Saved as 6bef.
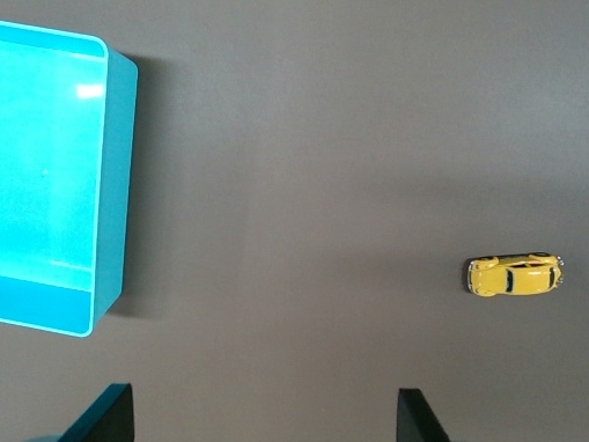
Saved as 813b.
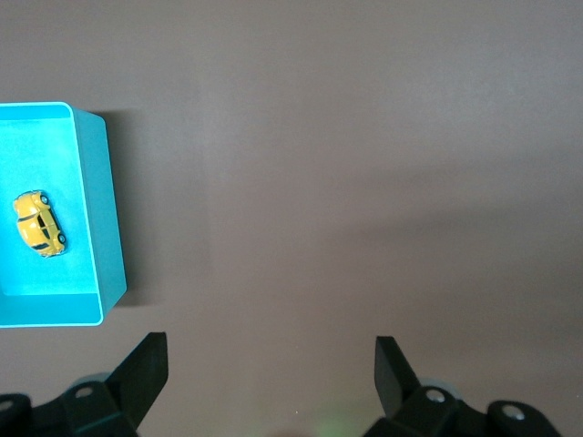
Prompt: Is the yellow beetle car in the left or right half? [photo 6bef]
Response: right

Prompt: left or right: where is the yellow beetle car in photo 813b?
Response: left

